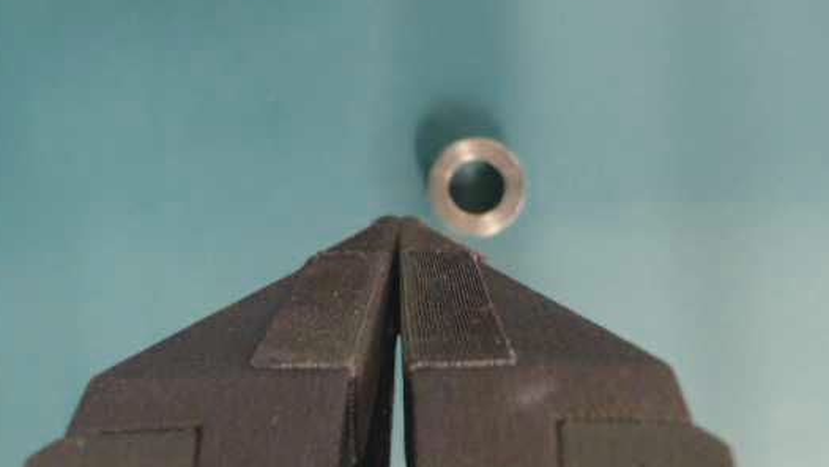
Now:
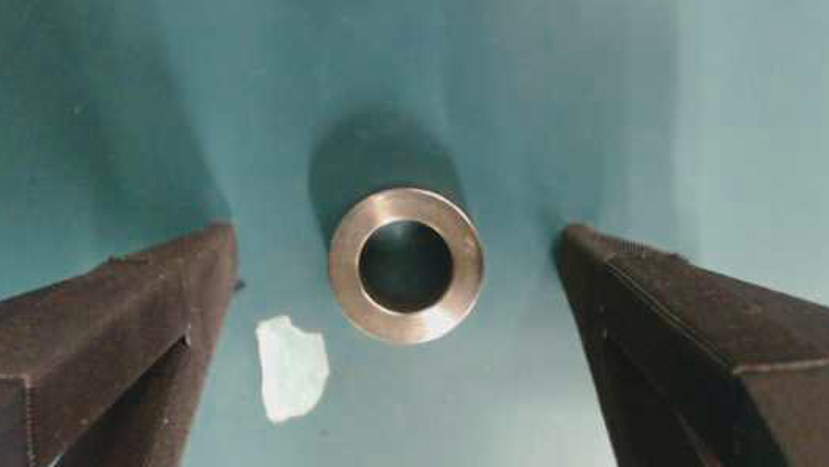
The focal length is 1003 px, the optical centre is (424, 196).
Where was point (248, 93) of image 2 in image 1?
[396, 93]
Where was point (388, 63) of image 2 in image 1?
[478, 75]
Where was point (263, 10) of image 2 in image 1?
[406, 44]
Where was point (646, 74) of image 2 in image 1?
[630, 81]
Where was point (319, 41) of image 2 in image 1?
[438, 63]
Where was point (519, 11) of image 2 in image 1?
[554, 45]
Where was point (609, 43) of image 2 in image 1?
[607, 63]
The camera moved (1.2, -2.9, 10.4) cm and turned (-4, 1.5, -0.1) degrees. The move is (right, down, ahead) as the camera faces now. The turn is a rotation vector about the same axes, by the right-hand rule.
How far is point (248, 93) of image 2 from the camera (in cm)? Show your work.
Match in image 1: (396, 93)
Lens distortion: small
Corrected for the turn = (396, 93) rotated by (4, -1.5, 0.1) degrees = (370, 21)
Disparity in x = 370 - 248 = 122 px
Pixels from centre = 370 - 424 = -54 px
Depth = (focal length * move right - pixels from centre * move ahead) / disparity = (1003 * 1.2 - (-54) * 10.4) / 122 = (1203.6 - (-561.6)) / 122 = 1765.2 / 122 = 14.5 cm
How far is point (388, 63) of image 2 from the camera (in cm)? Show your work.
Match in image 1: (478, 75)
Lens distortion: small
Corrected for the turn = (478, 75) rotated by (4, -1.5, 0.1) degrees = (452, 3)
Disparity in x = 452 - 388 = 64 px
Pixels from centre = 452 - 424 = 28 px
Depth = (focal length * move right - pixels from centre * move ahead) / disparity = (1003 * 1.2 - 28 * 10.4) / 64 = (1203.6 - 291.2) / 64 = 912.4 / 64 = 14.3 cm
